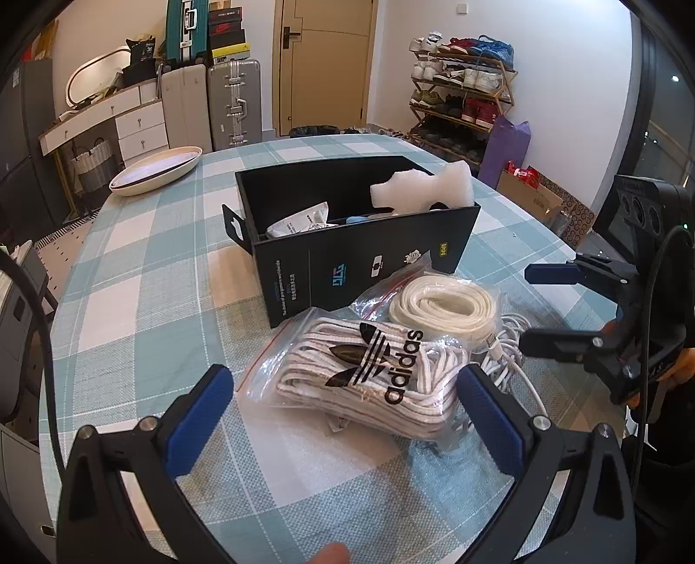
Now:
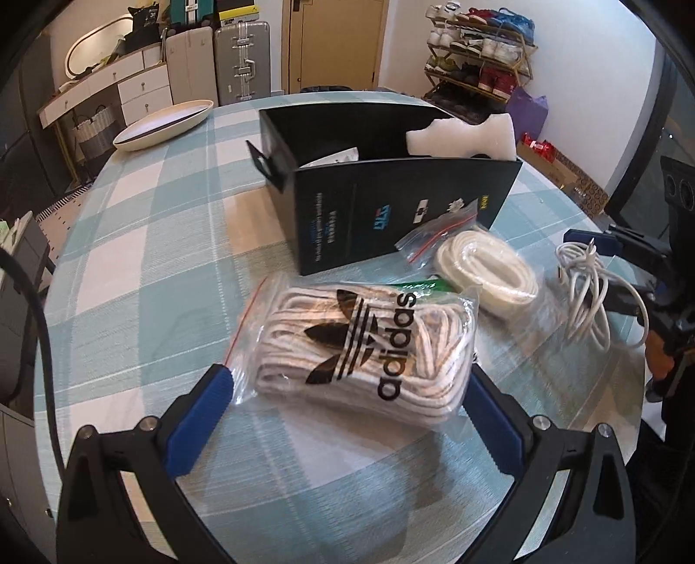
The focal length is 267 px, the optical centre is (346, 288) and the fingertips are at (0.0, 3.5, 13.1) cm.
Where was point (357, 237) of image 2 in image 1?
[317, 294]
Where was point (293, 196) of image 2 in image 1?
[256, 264]
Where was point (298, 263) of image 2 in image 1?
[268, 318]
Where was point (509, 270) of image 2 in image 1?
[467, 313]
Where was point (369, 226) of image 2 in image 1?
[328, 283]
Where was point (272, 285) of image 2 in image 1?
[247, 337]
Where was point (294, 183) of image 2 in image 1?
[255, 254]
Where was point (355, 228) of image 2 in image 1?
[314, 286]
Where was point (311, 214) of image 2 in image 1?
[273, 278]
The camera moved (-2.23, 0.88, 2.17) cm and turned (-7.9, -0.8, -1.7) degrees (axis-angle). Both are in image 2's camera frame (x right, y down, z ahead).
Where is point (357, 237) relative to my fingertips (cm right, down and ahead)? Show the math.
Match in image 1: (317, 294)
Lens distortion: small
Without the rotation = (317, 294) rotated by (7.9, 0.8, 1.7) degrees = (321, 256)
Shift in x = 321 − 357 = -36 px
Pixels from centre = 321 − 346 = -25 px
Depth = (focal length × move right − pixels from centre × move ahead) / shift = (267 × (-2.23) − (-25) × 2.17) / (-36) = (-595.41 − (-54.25)) / (-36) = -541.16 / (-36) = 15.0 cm
Right of the camera = (x − centre x) × depth / focal length = (357 − 346) × 15.0 / 267 = 0.6 cm
Down from the camera = (y − centre y) × depth / focal length = (237 − 288) × 15.0 / 267 = -2.9 cm
Offset = (right, down, depth) − fingertips = (0.6, -2.9, 15.0) − (0.0, 3.5, 13.1) = (0.6, -6.4, 1.9) cm
Between the fingers? no
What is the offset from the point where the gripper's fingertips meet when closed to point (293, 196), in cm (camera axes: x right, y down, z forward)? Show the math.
Match in image 1: (256, 264)
Lens distortion: small
Without the rotation = (256, 264) rotated by (7.9, 0.8, 1.7) degrees = (259, 224)
Shift in x = 259 − 293 = -34 px
Pixels from centre = 259 − 346 = -87 px
Depth = (focal length × move right − pixels from centre × move ahead) / shift = (267 × (-2.23) − (-87) × 2.17) / (-34) = (-595.41 − (-188.79)) / (-34) = -406.62 / (-34) = 12.0 cm
Right of the camera ≈ -2.5 cm
Down from the camera ≈ -4.3 cm
Offset = (right, down, depth) − fingertips = (-2.5, -4.3, 12.0) − (0.0, 3.5, 13.1) = (-2.5, -7.8, -1.1) cm
Between the fingers? no
